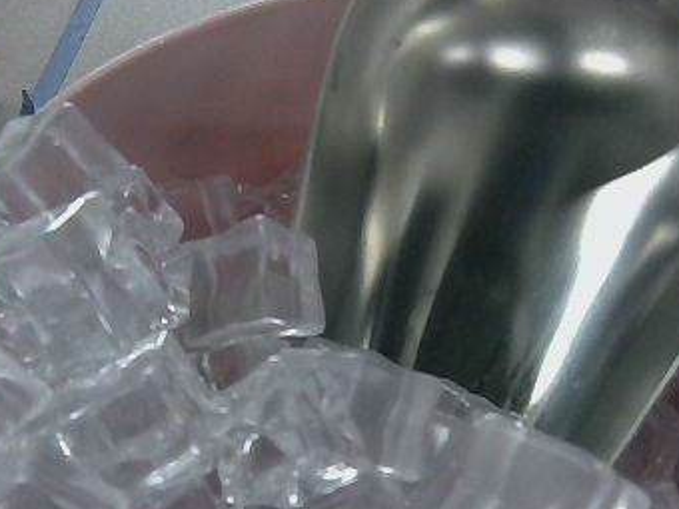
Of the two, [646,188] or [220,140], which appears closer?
[646,188]

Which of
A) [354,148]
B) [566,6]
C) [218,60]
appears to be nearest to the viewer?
[566,6]

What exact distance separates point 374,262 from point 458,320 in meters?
0.024

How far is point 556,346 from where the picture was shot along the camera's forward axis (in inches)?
8.03

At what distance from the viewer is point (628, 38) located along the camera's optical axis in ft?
0.643

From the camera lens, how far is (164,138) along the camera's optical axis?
242 millimetres

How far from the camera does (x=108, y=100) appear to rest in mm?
231

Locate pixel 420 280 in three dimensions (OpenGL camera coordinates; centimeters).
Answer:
(1.9, -0.6, -21.9)

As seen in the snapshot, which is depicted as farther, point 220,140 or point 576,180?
point 220,140

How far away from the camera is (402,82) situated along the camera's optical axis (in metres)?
0.218

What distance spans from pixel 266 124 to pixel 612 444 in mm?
125

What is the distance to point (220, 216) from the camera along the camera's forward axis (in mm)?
238

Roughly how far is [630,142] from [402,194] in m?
0.052

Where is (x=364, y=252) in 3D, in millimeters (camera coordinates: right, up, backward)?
(6, 0, -222)

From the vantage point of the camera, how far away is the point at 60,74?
15.15 inches

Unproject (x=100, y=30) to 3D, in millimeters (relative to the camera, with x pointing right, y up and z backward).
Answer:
(-100, 93, -404)

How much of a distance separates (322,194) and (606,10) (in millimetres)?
74

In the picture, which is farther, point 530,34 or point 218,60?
point 218,60

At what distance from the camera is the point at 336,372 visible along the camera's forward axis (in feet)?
0.579

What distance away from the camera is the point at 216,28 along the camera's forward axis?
23.9 centimetres

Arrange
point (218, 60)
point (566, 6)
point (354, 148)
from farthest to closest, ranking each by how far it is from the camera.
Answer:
1. point (218, 60)
2. point (354, 148)
3. point (566, 6)

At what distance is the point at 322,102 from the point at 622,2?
0.230ft

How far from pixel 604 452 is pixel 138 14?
29.8cm
